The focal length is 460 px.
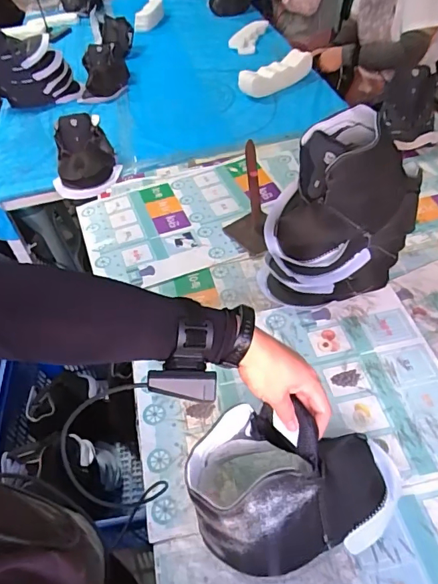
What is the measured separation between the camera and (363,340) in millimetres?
863

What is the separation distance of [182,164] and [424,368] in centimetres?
88.0

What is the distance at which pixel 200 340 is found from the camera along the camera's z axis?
0.44 metres

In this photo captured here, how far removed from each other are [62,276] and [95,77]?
1506mm

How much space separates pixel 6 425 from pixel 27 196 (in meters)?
0.68

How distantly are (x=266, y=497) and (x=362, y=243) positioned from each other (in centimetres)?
51.7

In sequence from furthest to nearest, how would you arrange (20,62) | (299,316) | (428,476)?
(20,62) > (299,316) > (428,476)

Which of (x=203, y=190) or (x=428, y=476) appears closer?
(x=428, y=476)

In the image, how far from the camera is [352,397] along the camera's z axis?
2.567 ft

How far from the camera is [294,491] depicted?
1.662 ft

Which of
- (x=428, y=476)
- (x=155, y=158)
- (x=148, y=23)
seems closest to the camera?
(x=428, y=476)

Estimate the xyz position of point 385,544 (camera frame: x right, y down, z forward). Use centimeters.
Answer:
(22.6, 34.3, 61.9)

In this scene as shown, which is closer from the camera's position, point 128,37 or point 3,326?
point 3,326

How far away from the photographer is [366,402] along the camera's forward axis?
0.77 metres

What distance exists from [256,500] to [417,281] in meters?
0.64

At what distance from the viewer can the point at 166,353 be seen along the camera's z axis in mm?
458

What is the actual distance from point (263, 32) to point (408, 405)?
6.243ft

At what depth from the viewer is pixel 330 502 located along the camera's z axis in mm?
571

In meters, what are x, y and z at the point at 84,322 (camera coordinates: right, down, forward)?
(-0.118, 0.027, 0.394)

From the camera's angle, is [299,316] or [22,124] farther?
[22,124]

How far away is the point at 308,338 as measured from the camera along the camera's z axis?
2.892 ft

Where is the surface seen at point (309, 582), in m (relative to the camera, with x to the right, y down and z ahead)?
(0.119, 0.385, 0.599)

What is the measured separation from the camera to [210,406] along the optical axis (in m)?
0.79
